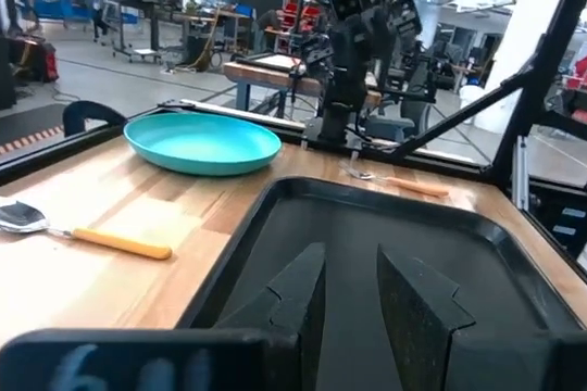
- jaw tip to the tray at (x=351, y=285) distance: 26.9 centimetres
